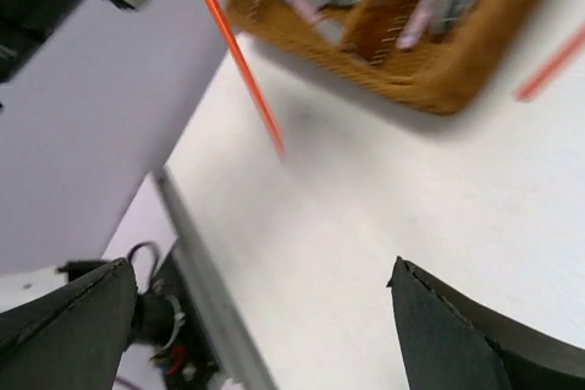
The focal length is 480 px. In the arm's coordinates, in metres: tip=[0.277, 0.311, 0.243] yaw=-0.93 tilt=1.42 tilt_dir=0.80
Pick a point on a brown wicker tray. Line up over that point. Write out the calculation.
Brown wicker tray: at (436, 76)
Spot straight below the gripper: (547, 361)
Gap right in the picture ≈ -0.004 m
Gap up in the picture ≈ 0.183 m
Picture right, in the arm's axes = (cos(yaw), sin(yaw)) = (cos(-0.93), sin(-0.93)) = (0.598, -0.802)
Picture up, in the arm's axes = (-sin(yaw), cos(yaw)) = (0.802, 0.598)
Move = gap right * picture right + gap up * picture up = -0.004 * (0.598, -0.802) + 0.183 * (0.802, 0.598) = (0.144, 0.113) m
New position = tip + move = (0.277, 0.311) + (0.144, 0.113) = (0.421, 0.424) m
Distance to move = sqrt(0.144^2 + 0.113^2) = 0.183 m
Already lined up (within 0.02 m)? 0.183 >= 0.02, so no
